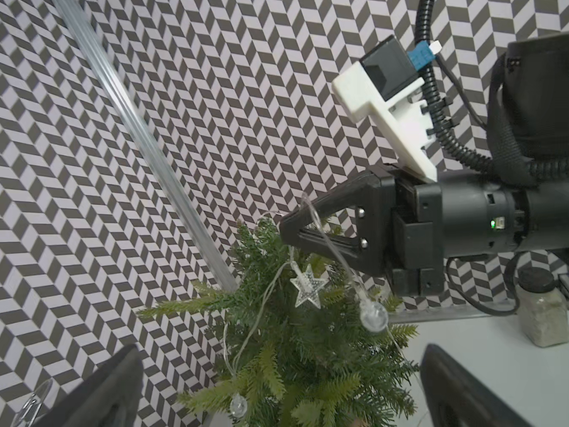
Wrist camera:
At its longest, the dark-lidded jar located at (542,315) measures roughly 11.5 centimetres.
